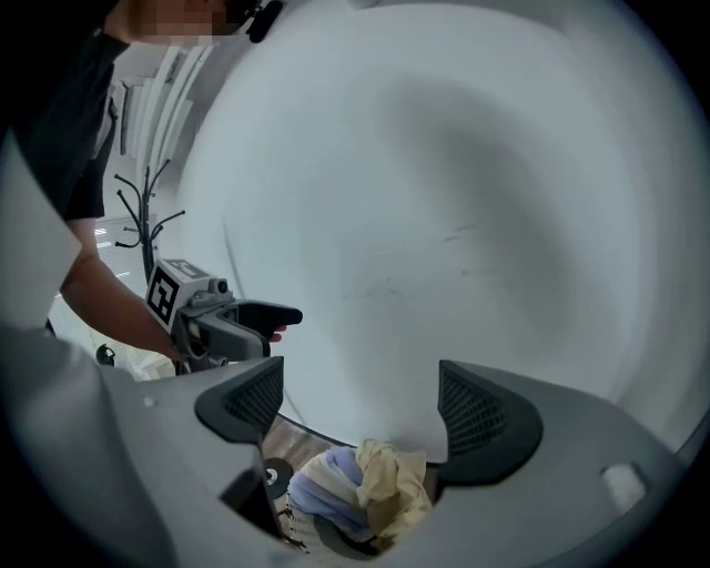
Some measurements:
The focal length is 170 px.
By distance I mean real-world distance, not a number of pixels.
Q: What's the length of the vector from the point at (333, 318) to the point at (314, 260)? No need to be exact.
A: ~19 centimetres
Q: In this image, is the point at (303, 355) over 86 centimetres away from the camera? (Y/N)
A: N
Q: How far does the point at (314, 260) lie from the point of view of this shot? No need to be exact.
A: ~49 centimetres
Q: Report the depth value at the point at (333, 318). No need to be exact.
A: ~51 centimetres
Q: What's the depth to the point at (279, 202)? No need to be exact.
A: ~51 centimetres
Q: Is the camera more than 60 centimetres away from the point at (439, 295)? (Y/N)
A: N
Q: how far away is the point at (397, 190) from the camera in this shot
No need to be exact.
A: ~34 centimetres
